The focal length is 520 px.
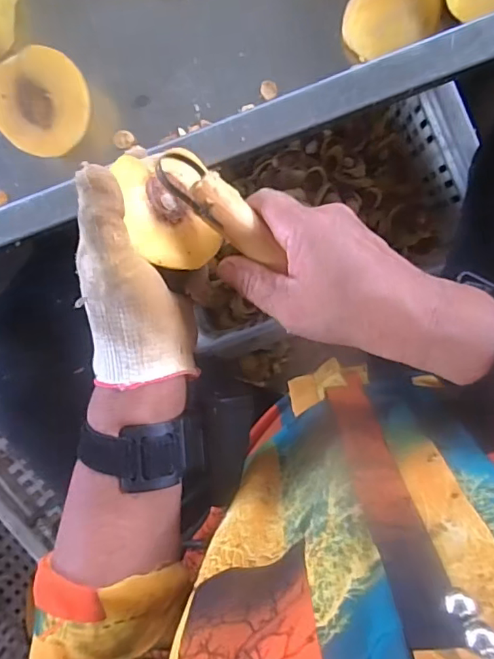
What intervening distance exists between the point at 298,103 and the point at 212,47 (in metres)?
0.10

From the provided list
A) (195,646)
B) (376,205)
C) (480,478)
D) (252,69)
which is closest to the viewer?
(195,646)

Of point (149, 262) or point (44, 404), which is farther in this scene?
point (44, 404)

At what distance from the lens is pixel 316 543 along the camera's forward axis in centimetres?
24.1

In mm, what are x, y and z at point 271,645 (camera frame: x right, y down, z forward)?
(9, 118, 206)

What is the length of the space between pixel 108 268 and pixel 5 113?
0.613 ft

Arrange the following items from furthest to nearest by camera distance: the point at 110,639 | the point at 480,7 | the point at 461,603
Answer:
the point at 480,7 → the point at 110,639 → the point at 461,603

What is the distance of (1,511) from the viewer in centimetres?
56.2

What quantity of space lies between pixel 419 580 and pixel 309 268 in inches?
5.42

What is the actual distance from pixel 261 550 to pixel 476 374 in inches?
5.22

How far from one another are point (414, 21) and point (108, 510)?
1.170 ft

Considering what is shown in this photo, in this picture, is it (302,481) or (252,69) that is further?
(252,69)

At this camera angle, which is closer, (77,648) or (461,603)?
(461,603)

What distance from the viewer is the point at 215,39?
378 mm

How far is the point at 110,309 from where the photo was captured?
264 mm

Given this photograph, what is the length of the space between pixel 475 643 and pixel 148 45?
0.40 m

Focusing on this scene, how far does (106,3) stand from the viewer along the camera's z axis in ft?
1.23

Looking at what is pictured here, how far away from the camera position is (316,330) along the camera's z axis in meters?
0.26

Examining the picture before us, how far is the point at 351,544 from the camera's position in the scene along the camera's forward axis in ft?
0.77

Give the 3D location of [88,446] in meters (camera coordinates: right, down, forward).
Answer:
(-0.088, 0.064, 0.291)

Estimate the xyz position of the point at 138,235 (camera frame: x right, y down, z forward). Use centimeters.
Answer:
(-5.9, -5.1, 27.7)

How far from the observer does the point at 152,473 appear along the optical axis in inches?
11.17

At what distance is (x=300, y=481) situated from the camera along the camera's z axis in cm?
30.1
